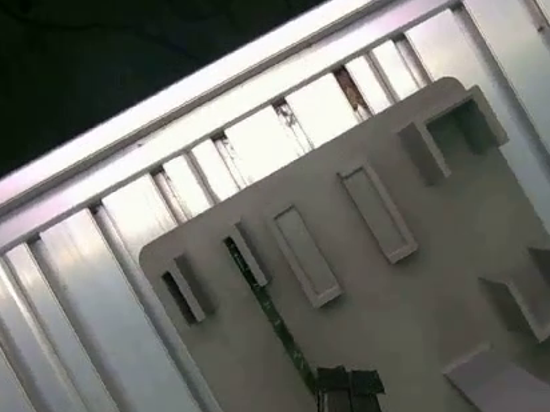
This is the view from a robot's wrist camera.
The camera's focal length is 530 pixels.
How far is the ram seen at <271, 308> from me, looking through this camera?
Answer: 29 cm
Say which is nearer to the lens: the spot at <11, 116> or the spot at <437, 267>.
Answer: the spot at <437, 267>
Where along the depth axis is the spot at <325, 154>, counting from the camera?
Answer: 29 cm
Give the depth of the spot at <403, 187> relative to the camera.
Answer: 29 cm
